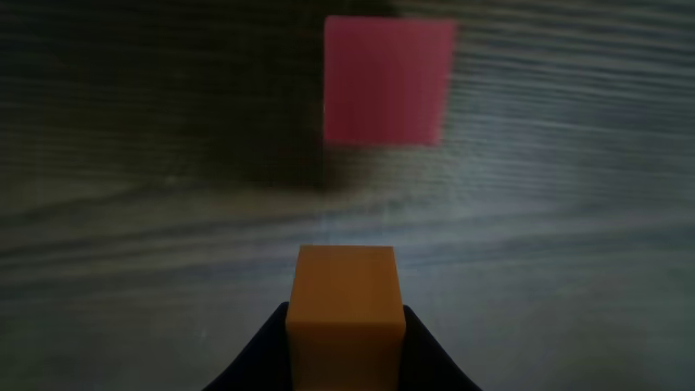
est. distance the surface at (336, 254) to the surface at (450, 332) ... 4.2 inches
est. distance the surface at (297, 135) to the surface at (527, 206) ... 3.8 inches
est. distance the surface at (59, 95) to the surface at (54, 17) ... 1.0 inches
estimated depth of the surface at (527, 206) ... 5.6 inches
camera-to-surface at (59, 95) distance ... 4.8 inches
the surface at (450, 332) distance from lens ... 6.7 inches
